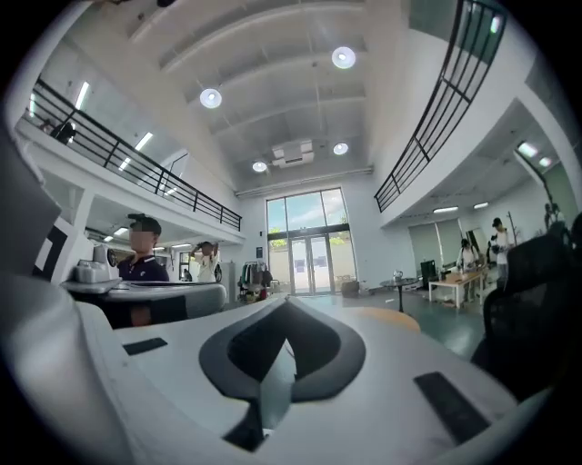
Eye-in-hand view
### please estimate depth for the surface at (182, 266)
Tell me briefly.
The depth is 6.20 meters.

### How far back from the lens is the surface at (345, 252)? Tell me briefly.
Depth: 4.82 meters.

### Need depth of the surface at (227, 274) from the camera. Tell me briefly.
Roughly 4.94 meters from the viewpoint.

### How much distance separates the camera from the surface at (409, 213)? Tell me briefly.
Roughly 3.87 meters.

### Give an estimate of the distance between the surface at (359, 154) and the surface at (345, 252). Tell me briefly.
They're about 4.10 meters apart.

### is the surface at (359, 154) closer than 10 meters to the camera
yes

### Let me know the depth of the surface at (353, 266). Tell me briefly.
Roughly 4.62 meters from the viewpoint.

